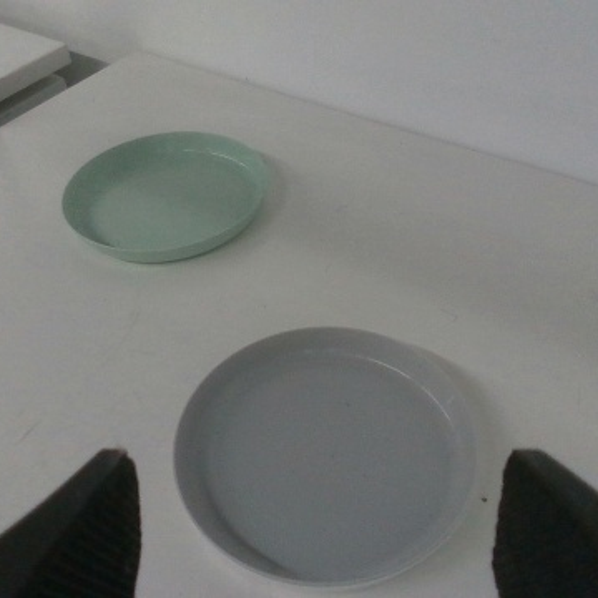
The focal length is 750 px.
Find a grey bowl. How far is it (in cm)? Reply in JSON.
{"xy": [328, 452], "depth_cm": 47.3}
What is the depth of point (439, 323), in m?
0.55
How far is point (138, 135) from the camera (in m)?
0.78
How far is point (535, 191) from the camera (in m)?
0.65
